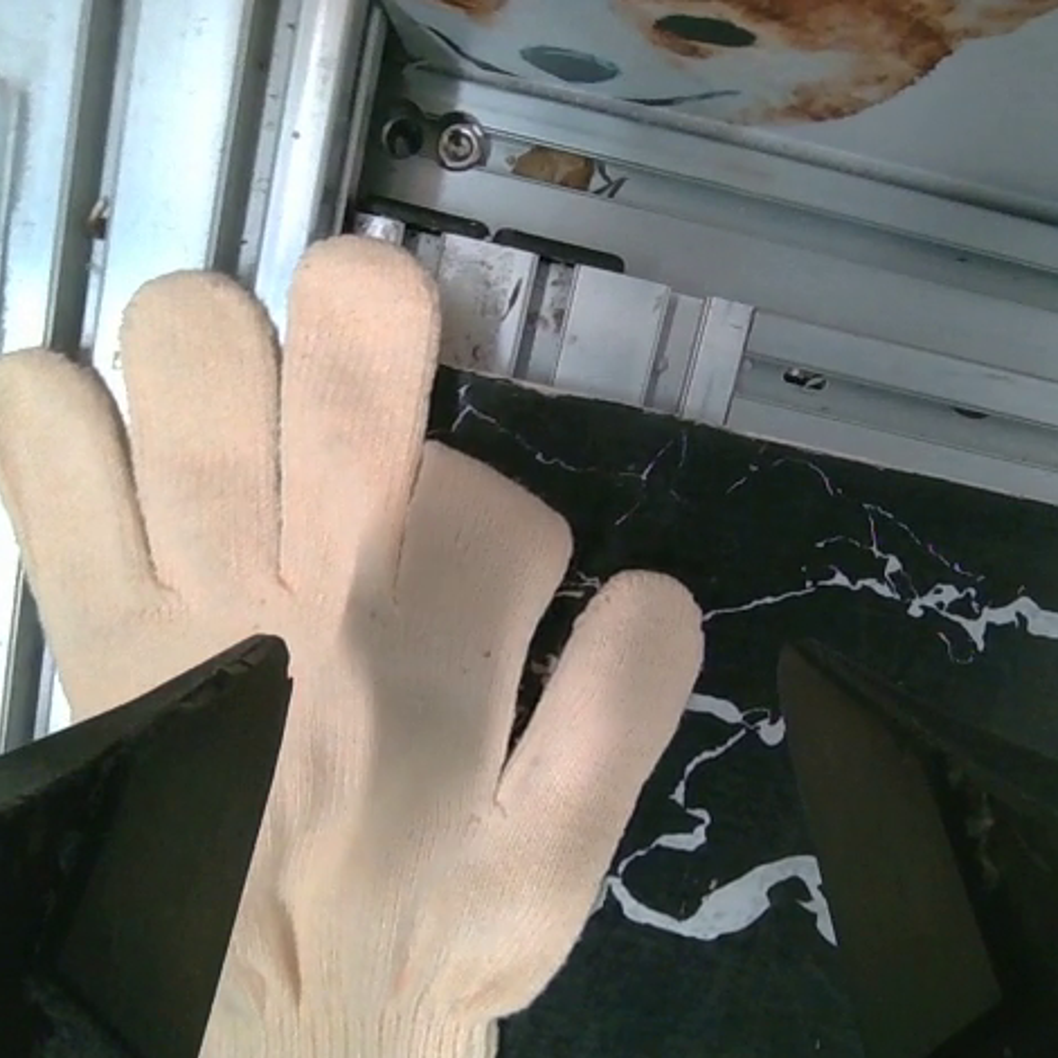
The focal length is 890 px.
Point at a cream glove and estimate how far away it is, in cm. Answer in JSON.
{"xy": [431, 861], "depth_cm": 18.3}
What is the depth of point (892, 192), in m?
0.21
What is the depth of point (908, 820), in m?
0.10
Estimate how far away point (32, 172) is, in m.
0.17
